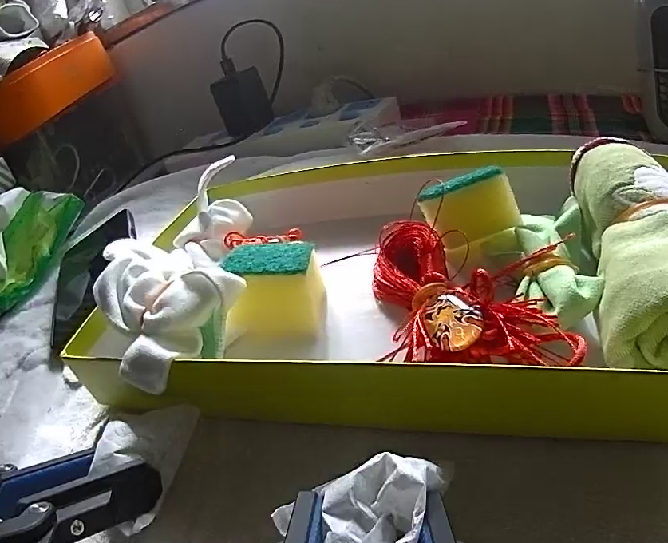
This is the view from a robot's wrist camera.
From the viewpoint of this photo, pixel (453, 306) is 17.1 centimetres away.
In camera coordinates, pixel (400, 198) has a depth of 26.9 centimetres.
The estimated depth of pixel (468, 418) from the camera is 14.0 centimetres.
Seen from the camera, pixel (183, 481) lies at a depth of 16.8 centimetres.
From where the picture was taken, pixel (629, 304) is about 12.8 centimetres away.
When pixel (651, 430) and pixel (239, 337) are compared by camera distance, the farther is pixel (239, 337).
Straight-line distance, pixel (651, 430) to pixel (453, 306): 8.0 centimetres.
